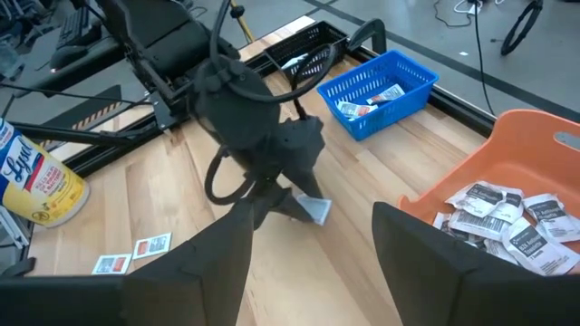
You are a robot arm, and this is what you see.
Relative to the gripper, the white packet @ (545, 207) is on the right.
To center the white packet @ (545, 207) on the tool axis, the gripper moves 11 inches to the right and 4 inches down.
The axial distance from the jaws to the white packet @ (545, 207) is 7 inches.
